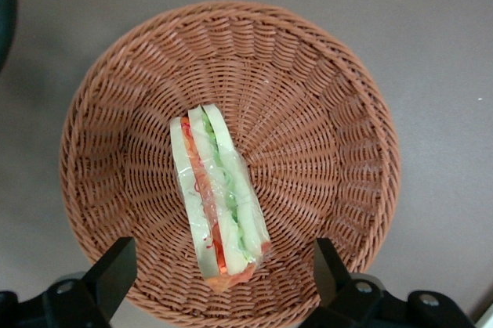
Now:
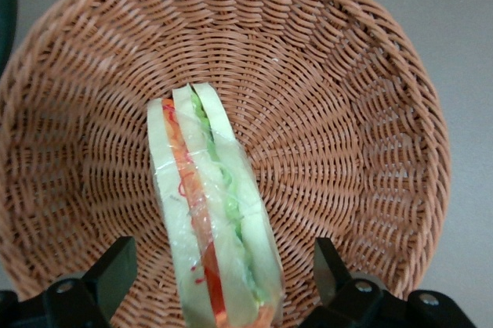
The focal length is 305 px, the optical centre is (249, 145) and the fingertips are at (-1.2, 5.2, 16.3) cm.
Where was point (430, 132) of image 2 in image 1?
[382, 138]
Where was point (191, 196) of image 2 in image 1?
[203, 192]
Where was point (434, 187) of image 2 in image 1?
[387, 180]
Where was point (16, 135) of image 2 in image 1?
[80, 150]
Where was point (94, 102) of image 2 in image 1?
[130, 120]
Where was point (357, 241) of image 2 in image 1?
[336, 221]
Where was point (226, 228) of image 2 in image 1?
[225, 213]
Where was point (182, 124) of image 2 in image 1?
[195, 139]
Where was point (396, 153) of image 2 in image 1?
[361, 153]
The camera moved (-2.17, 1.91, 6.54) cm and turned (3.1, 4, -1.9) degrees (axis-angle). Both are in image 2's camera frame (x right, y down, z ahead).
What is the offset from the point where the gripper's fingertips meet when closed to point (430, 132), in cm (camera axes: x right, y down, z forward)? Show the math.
Match in image 1: (382, 138)
Lens distortion: small
Corrected for the turn = (382, 138) rotated by (-3.1, -4, 1.9) degrees = (357, 158)
Parallax in x = 357 - 430 = -73 px
Pixels from centre = 357 - 249 = 108 px
Depth = (focal length * move right - pixels from centre * move ahead) / parallax = (305 * (-2.17) - 108 * 6.54) / (-73) = (-661.85 - 706.32) / (-73) = -1368.17 / (-73) = 18.7 cm
Right of the camera = (x - centre x) * depth / focal length = (430 - 249) * 18.7 / 305 = 11.1 cm
Down from the camera = (y - centre y) * depth / focal length = (132 - 145) * 18.7 / 305 = -0.8 cm
From the fingertips = (right, down, depth) - fingertips = (11.1, -0.8, 18.7) - (-1.2, 5.2, 16.3) = (12.3, -6.0, 2.4) cm
If I closed now, would that point be between the fingertips? no
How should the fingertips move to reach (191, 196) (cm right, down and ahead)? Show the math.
Match in image 1: (203, 192)
Lens distortion: small, but the point shifts too little to triangulate reliably
Depth by eye ≈ 15.4 cm
Right of the camera = (x - centre x) * depth / focal length = (191 - 249) * 15.4 / 305 = -2.9 cm
Down from the camera = (y - centre y) * depth / focal length = (196 - 145) * 15.4 / 305 = 2.6 cm
From the fingertips = (right, down, depth) - fingertips = (-2.9, 2.6, 15.4) - (-1.2, 5.2, 16.3) = (-1.7, -2.6, -0.9) cm
If I closed now, would that point be between the fingertips? no
